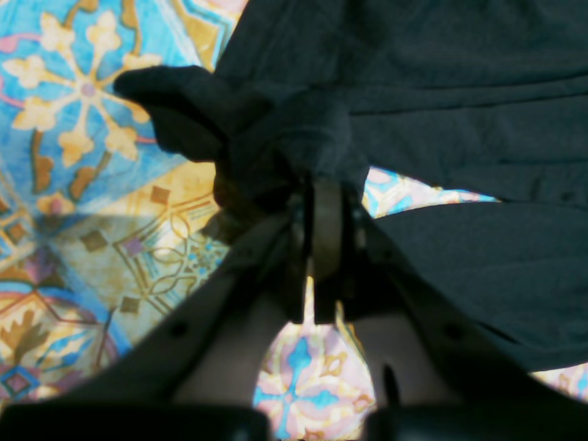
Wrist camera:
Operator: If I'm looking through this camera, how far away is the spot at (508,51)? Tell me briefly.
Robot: Somewhere near 18.4 centimetres.
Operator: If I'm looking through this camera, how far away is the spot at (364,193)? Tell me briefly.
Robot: Somewhere near 17.3 centimetres.
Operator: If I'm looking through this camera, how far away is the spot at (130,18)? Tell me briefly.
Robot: Somewhere near 15.1 centimetres.
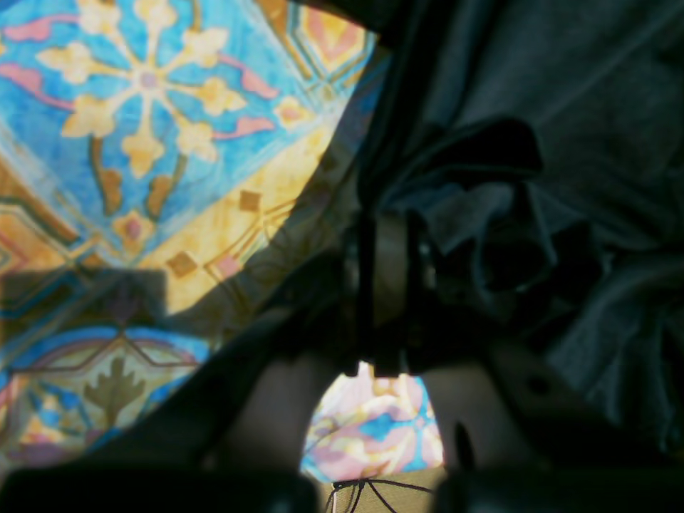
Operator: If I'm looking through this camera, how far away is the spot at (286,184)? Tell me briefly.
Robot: Somewhere near 15.6 centimetres.
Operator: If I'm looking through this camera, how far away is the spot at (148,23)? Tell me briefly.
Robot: Somewhere near 14.0 centimetres.
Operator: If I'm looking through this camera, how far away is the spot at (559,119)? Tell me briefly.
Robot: Somewhere near 18.4 centimetres.
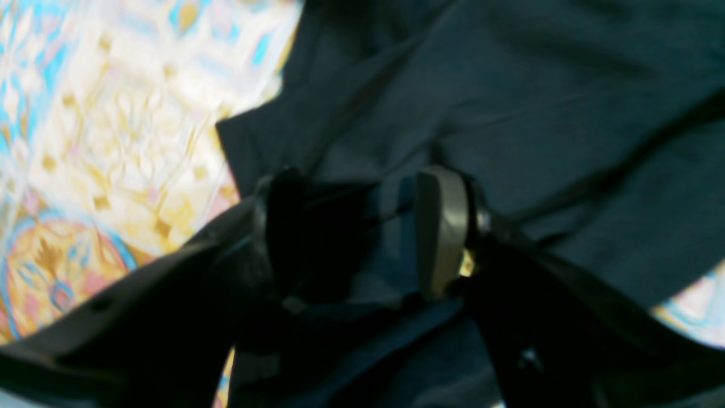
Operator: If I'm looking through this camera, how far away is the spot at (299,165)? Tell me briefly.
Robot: Somewhere near 14.6 centimetres.
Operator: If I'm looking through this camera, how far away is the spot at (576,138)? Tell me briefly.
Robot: Somewhere near 14.9 centimetres.
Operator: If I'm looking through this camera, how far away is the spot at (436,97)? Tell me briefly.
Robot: Somewhere near 14.4 centimetres.
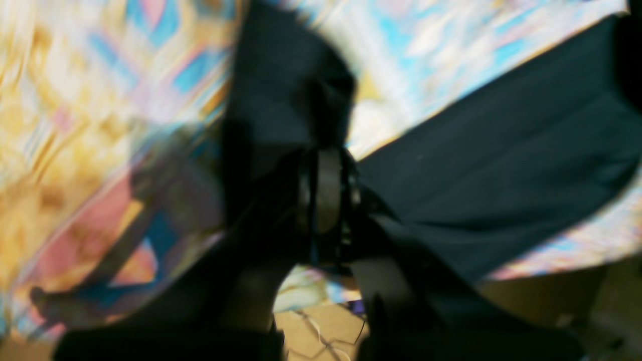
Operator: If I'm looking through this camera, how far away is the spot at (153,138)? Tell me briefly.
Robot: Somewhere near 10.2 centimetres.
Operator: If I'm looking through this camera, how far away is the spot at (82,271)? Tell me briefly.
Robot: Somewhere near 10.7 centimetres.
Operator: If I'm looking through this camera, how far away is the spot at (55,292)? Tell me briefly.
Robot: Somewhere near 10.7 centimetres.
